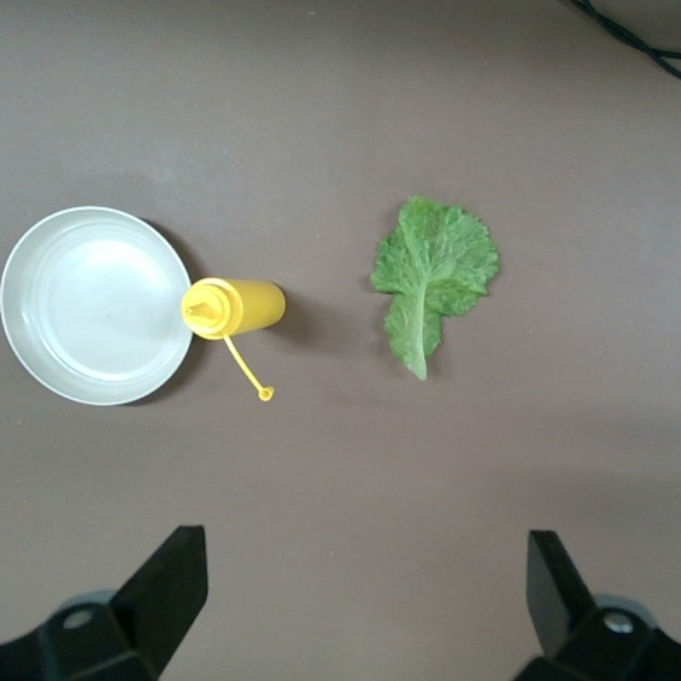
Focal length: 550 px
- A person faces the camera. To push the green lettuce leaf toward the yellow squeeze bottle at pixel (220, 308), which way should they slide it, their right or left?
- right
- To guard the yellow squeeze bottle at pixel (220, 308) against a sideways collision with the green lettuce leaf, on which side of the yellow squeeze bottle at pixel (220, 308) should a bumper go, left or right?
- right
